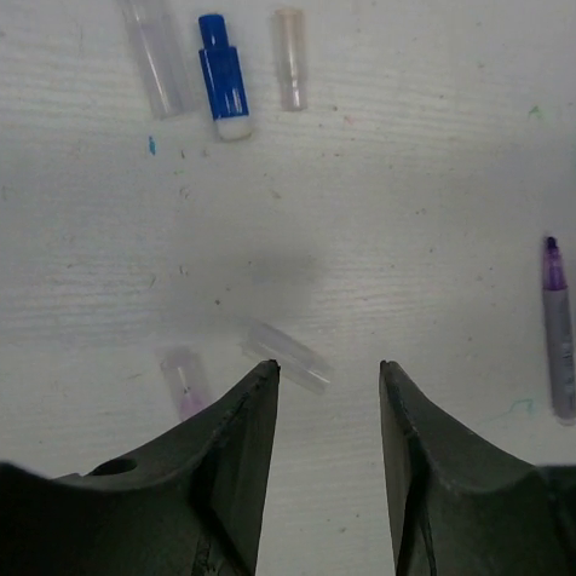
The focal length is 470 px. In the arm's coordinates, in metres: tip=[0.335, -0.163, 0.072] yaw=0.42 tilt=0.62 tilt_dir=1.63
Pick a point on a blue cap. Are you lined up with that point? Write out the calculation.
Blue cap: pixel (223, 74)
Going straight down, the gripper lands at: (303, 311)
Offset right in the picture ≈ -0.027 m
Offset up in the picture ≈ 0.091 m
Picture right, in the arm's axes = (cos(yaw), sin(yaw)) = (cos(0.42), sin(0.42)) = (0.913, 0.408)
Picture up, in the arm's axes = (-sin(yaw), cos(yaw)) = (-0.408, 0.913)
Move = offset right * picture right + offset up * picture up = -0.027 * (0.913, 0.408) + 0.091 * (-0.408, 0.913) = (-0.062, 0.072) m
Goal = tip + move = (0.335, -0.163) + (-0.062, 0.072) = (0.273, -0.091) m
Length of the move = sqrt((-0.062)^2 + 0.072^2) = 0.095 m
Lined up (within 0.02 m)? 0.095 >= 0.02, so no
